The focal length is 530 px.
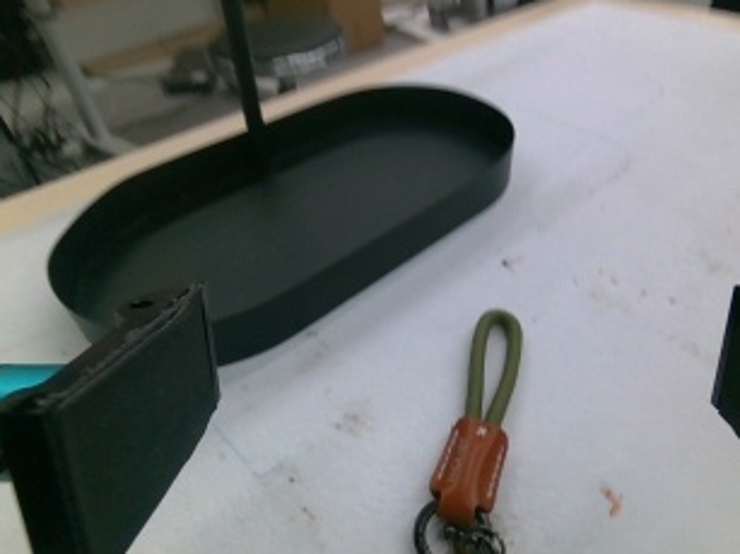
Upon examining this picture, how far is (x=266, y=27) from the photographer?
129.7cm

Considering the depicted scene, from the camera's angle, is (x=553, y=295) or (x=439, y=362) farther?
(x=553, y=295)

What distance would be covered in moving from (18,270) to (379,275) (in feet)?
0.708

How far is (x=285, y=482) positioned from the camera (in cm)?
20.8

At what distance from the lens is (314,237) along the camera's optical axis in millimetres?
325

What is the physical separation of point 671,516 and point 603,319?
0.100 m

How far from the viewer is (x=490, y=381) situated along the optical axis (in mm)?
235

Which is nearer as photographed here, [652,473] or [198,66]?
[652,473]

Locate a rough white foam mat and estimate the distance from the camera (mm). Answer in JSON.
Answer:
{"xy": [673, 203], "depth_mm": 328}

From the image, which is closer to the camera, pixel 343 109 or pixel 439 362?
pixel 439 362

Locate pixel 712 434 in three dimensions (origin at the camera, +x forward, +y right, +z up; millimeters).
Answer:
(206, 142, -66)

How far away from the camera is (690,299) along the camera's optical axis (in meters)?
0.263

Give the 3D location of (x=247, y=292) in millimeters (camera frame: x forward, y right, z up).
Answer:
(292, -66, -9)

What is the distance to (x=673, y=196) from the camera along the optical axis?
33.4cm

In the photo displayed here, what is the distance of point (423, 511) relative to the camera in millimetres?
188

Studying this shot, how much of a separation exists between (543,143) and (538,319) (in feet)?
0.628

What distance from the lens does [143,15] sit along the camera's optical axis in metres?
1.732
